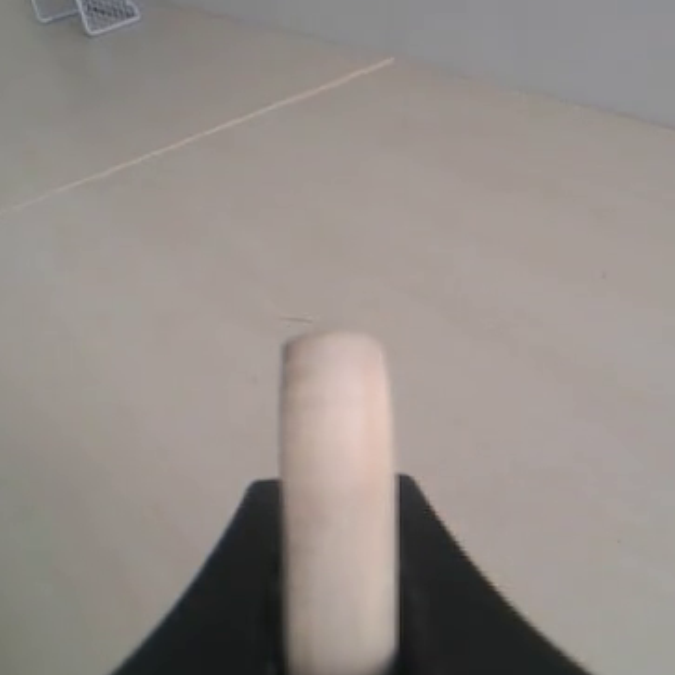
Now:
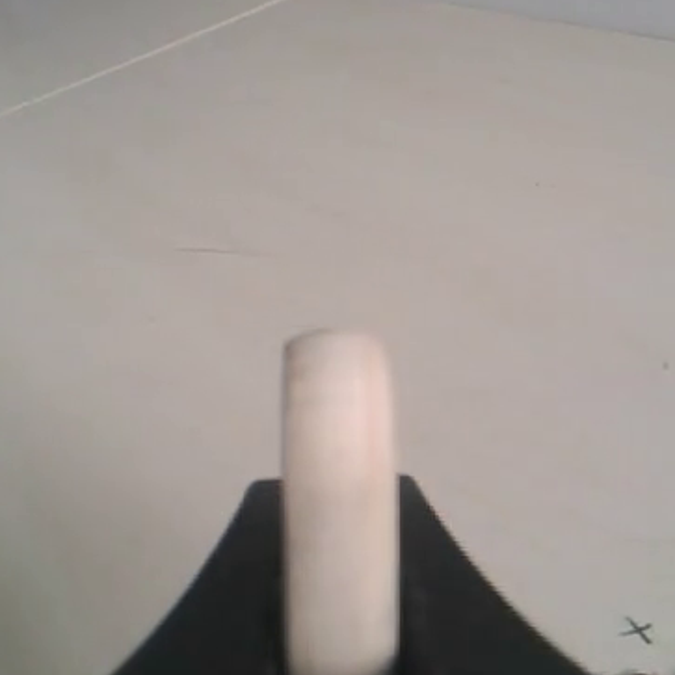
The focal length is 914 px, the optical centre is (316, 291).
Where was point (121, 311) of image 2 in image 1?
[227, 374]
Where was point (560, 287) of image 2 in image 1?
[631, 376]
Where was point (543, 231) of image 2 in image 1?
[614, 321]
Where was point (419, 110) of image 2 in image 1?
[492, 195]
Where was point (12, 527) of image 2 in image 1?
[147, 569]
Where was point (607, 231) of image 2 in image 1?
[672, 325]
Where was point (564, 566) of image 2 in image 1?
[642, 634]
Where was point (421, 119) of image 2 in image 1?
[494, 204]
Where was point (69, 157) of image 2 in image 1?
[166, 221]
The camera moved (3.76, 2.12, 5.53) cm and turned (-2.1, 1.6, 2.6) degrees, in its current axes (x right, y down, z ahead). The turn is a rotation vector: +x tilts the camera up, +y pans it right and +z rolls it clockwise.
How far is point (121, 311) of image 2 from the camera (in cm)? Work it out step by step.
Match in image 1: (227, 374)
Lens distortion: small
With the camera's turn undone = (227, 374) rotated by (2.1, -1.6, -2.6) degrees = (205, 345)
Disparity in x = 205 − 121 = 84 px
Pixels from centre = 205 − 316 = -111 px
Depth = (focal length × move right − pixels from centre × move ahead) ÷ disparity = (914 × 3.76 − (-111) × 5.53) ÷ 84 = (3436.64 − (-613.83)) ÷ 84 = 4050.47 ÷ 84 = 48.2 cm
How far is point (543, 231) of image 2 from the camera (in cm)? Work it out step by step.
Match in image 1: (614, 321)
Lens distortion: small
With the camera's turn undone = (614, 321) rotated by (2.1, -1.6, -2.6) degrees = (586, 275)
Disparity in y = 275 − 231 = 44 px
Pixels from centre = 275 − 291 = -16 px
Depth = (focal length × move down − pixels from centre × move ahead) ÷ disparity = (914 × 2.12 − (-16) × 5.53) ÷ 44 = (1937.68 − (-88.48)) ÷ 44 = 2026.16 ÷ 44 = 46.0 cm
